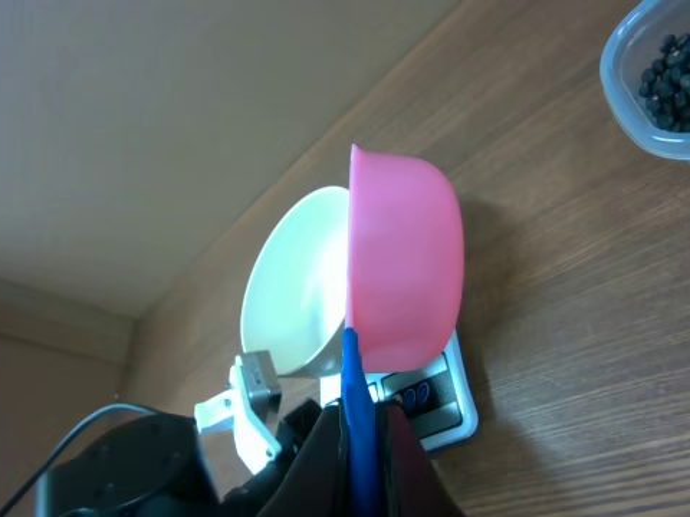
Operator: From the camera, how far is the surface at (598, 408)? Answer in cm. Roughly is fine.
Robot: That's 27 cm.
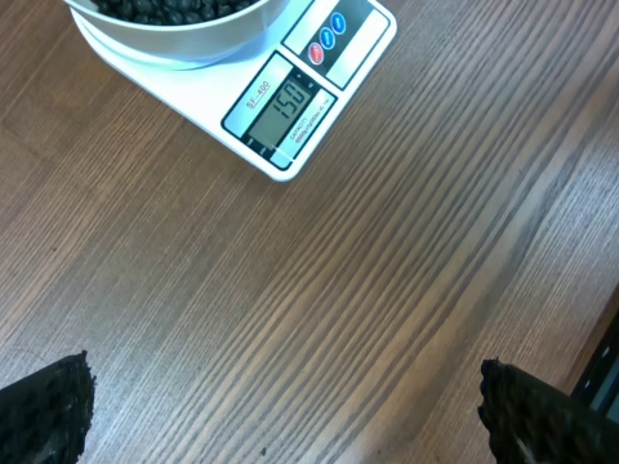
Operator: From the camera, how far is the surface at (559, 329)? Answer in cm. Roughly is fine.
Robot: That's 31 cm.
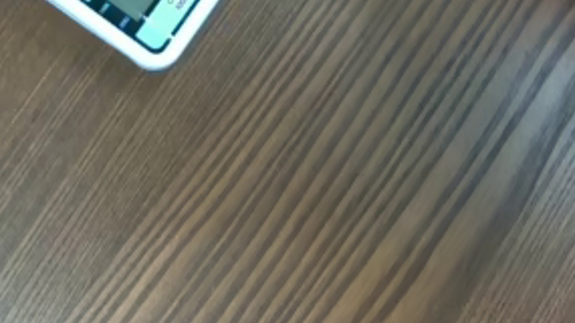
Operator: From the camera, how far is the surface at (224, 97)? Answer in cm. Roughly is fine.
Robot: That's 30 cm.
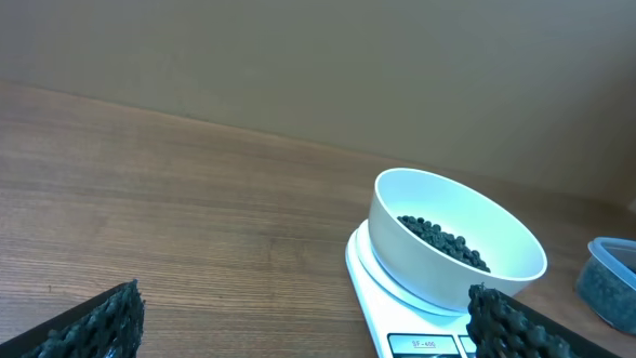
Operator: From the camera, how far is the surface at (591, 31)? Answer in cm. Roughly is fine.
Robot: That's 62 cm.
